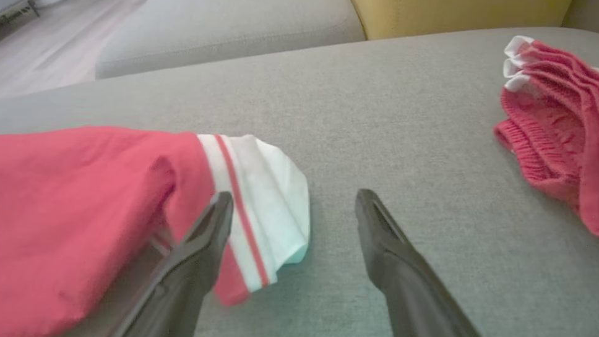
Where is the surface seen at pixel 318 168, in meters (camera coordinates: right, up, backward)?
(0.014, 0.000, -0.230)

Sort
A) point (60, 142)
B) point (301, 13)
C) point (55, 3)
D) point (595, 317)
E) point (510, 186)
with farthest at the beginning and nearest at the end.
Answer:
point (55, 3), point (301, 13), point (60, 142), point (510, 186), point (595, 317)

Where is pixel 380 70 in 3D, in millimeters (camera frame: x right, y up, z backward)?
(86, 105, -328)

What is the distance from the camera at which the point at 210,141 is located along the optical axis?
164 mm

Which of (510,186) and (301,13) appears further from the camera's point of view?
(301,13)

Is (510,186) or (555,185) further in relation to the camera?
(510,186)

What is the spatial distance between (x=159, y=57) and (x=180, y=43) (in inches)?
1.93

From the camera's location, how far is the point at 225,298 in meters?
0.141

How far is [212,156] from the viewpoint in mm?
156

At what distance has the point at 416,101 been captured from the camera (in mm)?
278

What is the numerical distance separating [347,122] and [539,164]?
13.6 centimetres

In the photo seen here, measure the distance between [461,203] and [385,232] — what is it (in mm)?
137

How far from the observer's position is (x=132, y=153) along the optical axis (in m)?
0.207

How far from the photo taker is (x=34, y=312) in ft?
0.524

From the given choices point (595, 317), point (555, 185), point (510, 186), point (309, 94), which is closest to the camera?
point (595, 317)

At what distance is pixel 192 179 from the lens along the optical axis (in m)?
0.147

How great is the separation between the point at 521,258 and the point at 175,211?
18.9 cm

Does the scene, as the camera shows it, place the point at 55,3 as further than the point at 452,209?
Yes

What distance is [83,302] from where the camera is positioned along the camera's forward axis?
0.515ft

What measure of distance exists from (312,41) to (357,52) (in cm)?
22.1

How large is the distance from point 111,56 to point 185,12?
0.581 ft

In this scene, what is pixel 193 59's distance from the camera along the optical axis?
587 mm

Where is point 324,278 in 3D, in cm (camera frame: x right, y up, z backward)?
(1.4, -6.4, -17.5)
